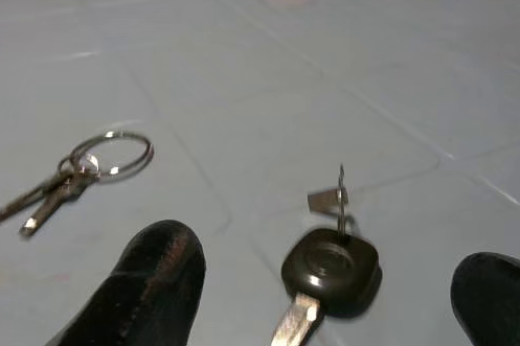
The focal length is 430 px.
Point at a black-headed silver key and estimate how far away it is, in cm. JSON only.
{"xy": [332, 275], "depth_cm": 15.6}
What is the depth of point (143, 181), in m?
0.21
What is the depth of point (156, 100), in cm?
26.7
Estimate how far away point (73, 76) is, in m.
0.29
